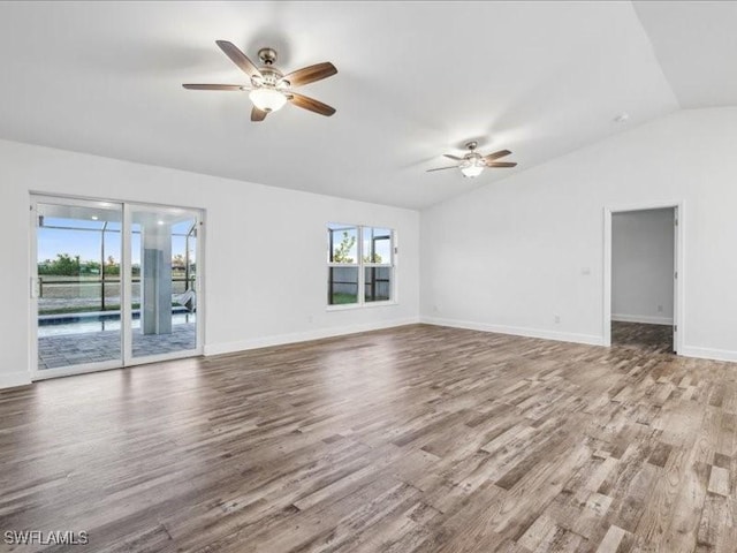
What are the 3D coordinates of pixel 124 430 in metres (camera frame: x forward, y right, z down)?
(2.92, -1.87, 1.18)

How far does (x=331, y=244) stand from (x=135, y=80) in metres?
4.31

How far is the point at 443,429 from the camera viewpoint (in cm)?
293

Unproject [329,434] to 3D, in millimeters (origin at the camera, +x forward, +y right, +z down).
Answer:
(2832, -288, 1182)

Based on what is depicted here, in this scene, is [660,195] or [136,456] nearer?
[136,456]

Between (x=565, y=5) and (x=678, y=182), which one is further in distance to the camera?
(x=678, y=182)

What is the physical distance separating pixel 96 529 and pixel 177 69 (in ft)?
10.6

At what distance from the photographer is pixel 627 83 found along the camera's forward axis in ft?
14.6

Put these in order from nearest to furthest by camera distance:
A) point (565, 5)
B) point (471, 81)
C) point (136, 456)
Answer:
point (136, 456)
point (565, 5)
point (471, 81)

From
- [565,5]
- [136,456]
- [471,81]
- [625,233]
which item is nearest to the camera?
[136,456]

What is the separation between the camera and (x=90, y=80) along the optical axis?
10.3 ft

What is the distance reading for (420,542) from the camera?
173 cm

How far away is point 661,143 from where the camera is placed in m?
5.53

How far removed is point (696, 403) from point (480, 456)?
8.21ft

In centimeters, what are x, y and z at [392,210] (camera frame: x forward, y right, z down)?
(800, 50, -140)

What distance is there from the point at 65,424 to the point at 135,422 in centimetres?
54

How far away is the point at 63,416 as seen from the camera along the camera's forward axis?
3191mm

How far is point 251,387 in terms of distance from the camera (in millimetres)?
3945

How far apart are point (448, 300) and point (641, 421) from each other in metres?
5.02

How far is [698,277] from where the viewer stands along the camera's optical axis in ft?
17.4

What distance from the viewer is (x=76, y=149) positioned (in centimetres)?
422

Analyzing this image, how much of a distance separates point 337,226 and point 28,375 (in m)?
4.85
